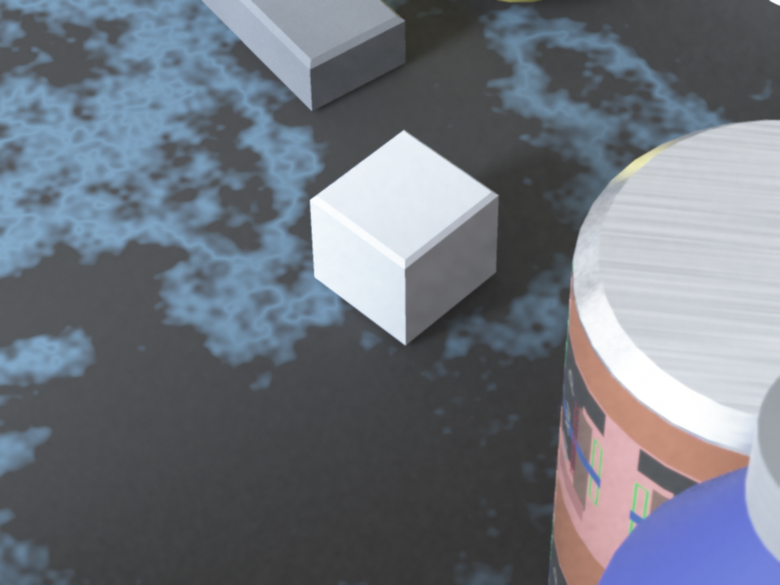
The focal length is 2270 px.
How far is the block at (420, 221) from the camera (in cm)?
52.0
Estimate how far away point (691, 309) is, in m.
0.367
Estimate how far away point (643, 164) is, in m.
0.388
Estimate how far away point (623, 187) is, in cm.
38.5
